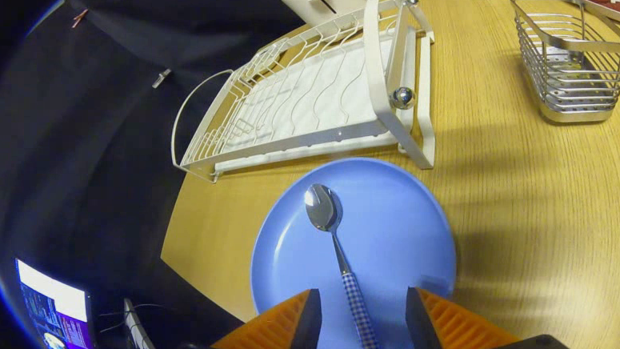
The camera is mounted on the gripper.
**the depth at the spot at <338, 137>?**
About 20.7 cm

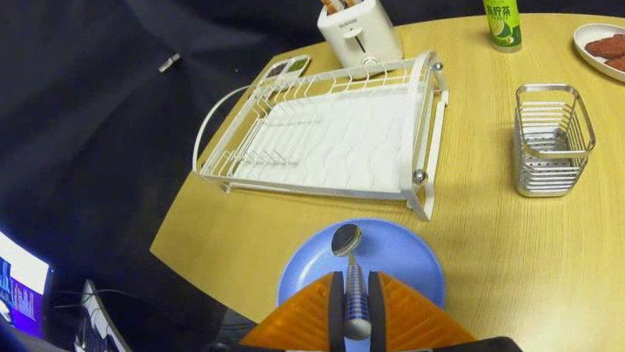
**the depth at the spot at <374, 9>?**
About 42.5 cm

